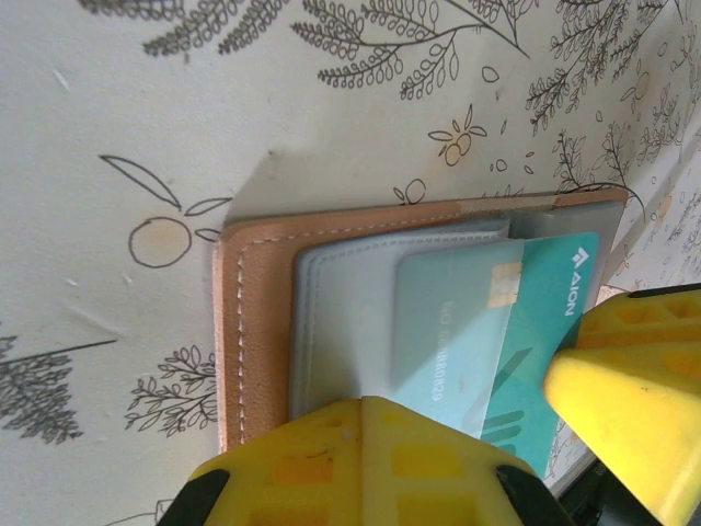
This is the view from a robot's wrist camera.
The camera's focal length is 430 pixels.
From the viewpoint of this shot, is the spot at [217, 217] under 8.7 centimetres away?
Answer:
yes
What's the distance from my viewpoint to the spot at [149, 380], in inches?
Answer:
approximately 2.7 inches
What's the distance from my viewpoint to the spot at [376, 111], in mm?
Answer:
approximately 77 millimetres
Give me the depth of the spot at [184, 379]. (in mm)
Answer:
approximately 72 millimetres
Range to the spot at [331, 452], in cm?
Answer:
approximately 6.9 centimetres
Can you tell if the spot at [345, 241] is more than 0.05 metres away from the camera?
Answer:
yes
